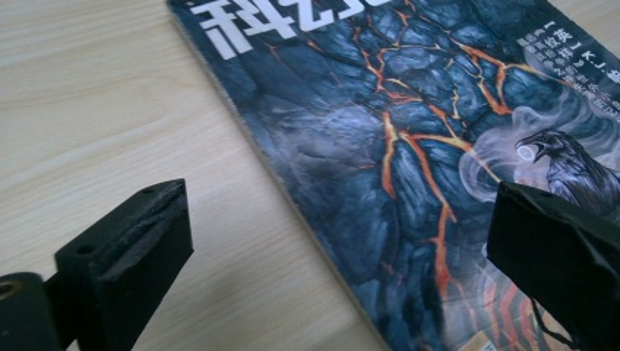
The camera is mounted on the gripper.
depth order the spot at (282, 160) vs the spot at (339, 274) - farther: The spot at (282, 160)
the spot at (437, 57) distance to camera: 172 millimetres
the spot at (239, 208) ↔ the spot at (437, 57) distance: 133 millimetres
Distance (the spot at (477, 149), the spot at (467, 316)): 75 millimetres
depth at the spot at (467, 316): 111 millimetres
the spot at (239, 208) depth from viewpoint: 125 millimetres
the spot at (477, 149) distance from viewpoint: 147 millimetres
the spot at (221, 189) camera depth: 129 millimetres
